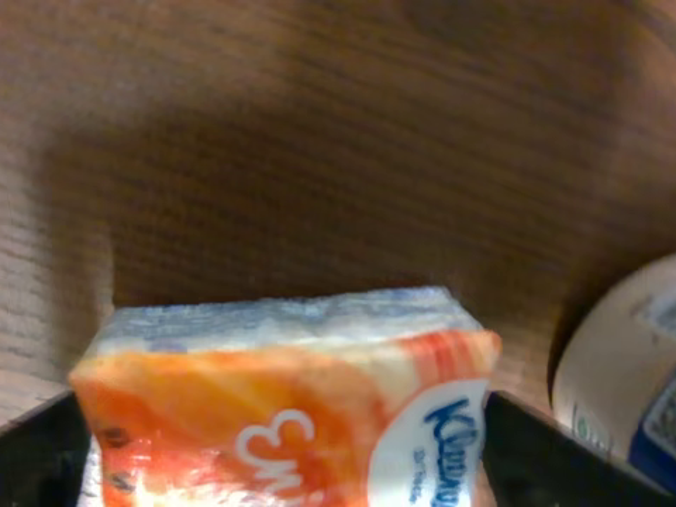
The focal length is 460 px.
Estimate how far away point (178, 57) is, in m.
0.08
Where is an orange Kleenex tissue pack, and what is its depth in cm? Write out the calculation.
Pixel: (272, 402)
Endpoints: (78, 397), (482, 397)
Apparent size = 482 − 78 = 404 px
True size ≈ 6.5 cm
Distance from the camera = focal length × true size / apparent size = 460 × 6.5 / 404 = 7.4 cm
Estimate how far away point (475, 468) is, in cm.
8.2
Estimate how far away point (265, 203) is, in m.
0.09
